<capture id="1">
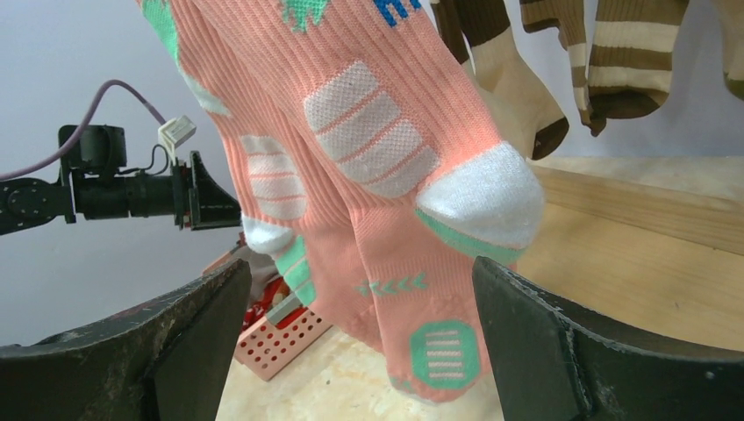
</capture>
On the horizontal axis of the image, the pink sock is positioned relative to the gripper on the left.
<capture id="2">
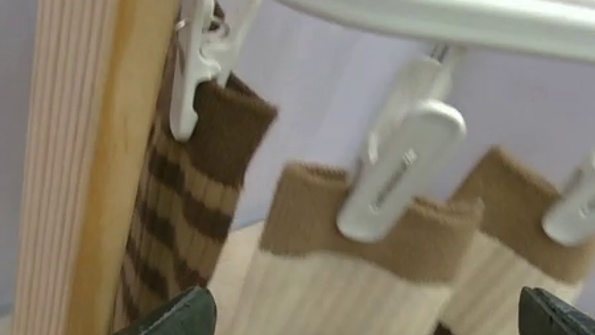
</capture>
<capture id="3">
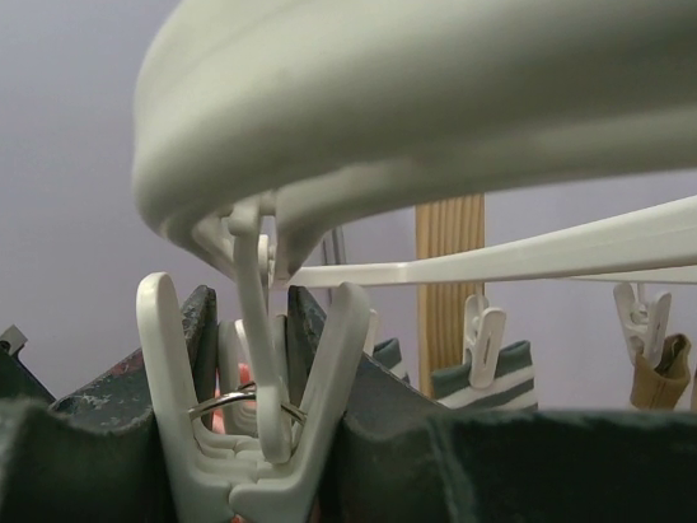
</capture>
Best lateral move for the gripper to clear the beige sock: left.
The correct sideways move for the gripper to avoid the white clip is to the left.
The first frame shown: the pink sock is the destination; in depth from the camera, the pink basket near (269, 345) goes closer
